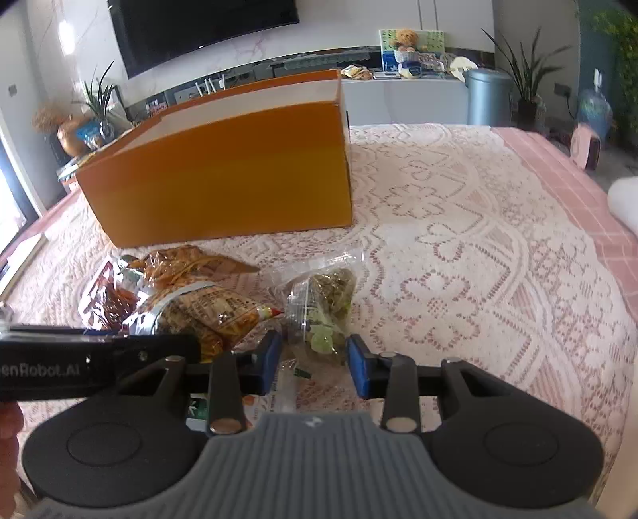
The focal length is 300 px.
The scene depth at pixel (232, 79) is 1.564 m.
Between pixel (426, 292) and pixel (243, 56), the lens is nearest to pixel (426, 292).
The scene depth at pixel (556, 257) is 0.198 m.
The camera sees pixel (511, 226) at a depth of 0.236 m.
The 3D distance between pixel (556, 257) and pixel (426, 292) comes to 0.133 m.
From the camera's viewpoint, the closer of pixel (104, 222) and pixel (353, 98) is pixel (104, 222).
